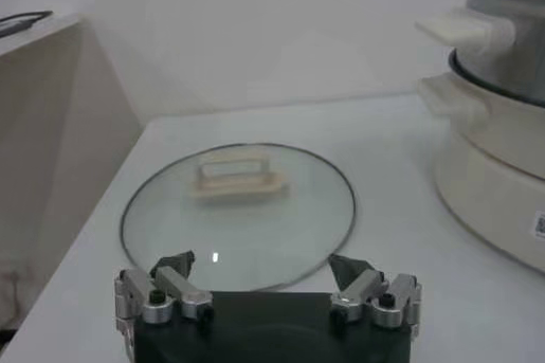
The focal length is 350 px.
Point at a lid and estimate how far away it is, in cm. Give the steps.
Location: (251, 204)
Edges: (123, 217), (355, 217)
Span in pixels = 355 - 123 = 232 px
Actual span ≈ 27.6 cm
Distance from the camera = focal length · actual span / span in pixels = 350 · 27.6 / 232 = 41.6 cm
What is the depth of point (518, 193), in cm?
27.6
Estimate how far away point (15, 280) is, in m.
0.968
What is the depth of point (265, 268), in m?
0.341
